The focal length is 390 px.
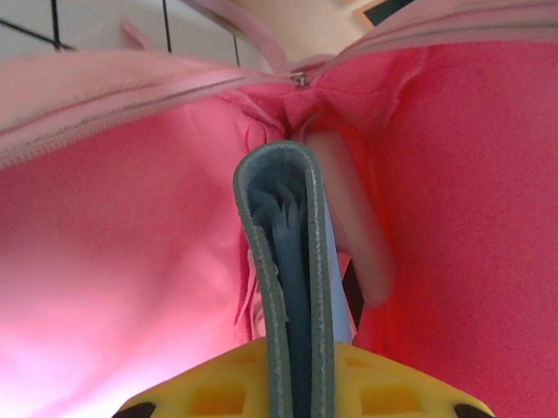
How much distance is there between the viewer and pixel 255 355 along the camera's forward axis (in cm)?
8.2

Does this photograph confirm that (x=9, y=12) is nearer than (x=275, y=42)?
Yes

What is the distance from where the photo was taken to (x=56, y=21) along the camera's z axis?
0.887 ft

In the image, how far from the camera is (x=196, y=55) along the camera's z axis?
382 millimetres

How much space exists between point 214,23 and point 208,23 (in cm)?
1.0

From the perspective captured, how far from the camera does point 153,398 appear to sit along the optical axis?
6.6 cm

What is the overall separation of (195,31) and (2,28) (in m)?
0.186

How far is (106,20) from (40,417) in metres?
0.272

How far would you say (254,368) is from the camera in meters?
0.076

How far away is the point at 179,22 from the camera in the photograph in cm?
37.5

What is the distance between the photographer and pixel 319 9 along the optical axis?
47.5 centimetres

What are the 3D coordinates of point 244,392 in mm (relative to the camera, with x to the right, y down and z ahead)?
(-6, 32, 68)

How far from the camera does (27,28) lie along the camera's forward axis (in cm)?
25.2

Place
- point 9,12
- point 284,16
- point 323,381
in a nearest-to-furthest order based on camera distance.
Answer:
point 323,381, point 9,12, point 284,16

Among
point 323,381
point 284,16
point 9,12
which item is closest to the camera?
point 323,381

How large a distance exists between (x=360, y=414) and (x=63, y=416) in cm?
21.5

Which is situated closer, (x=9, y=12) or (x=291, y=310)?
(x=291, y=310)

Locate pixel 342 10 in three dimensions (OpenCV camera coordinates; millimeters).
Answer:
(79, -245, 486)

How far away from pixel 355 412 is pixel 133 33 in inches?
13.37

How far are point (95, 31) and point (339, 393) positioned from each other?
315mm

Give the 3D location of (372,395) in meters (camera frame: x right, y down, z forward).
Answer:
(0.017, 0.034, 0.069)

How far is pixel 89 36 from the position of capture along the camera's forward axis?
0.944ft

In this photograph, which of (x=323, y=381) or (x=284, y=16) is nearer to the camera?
(x=323, y=381)
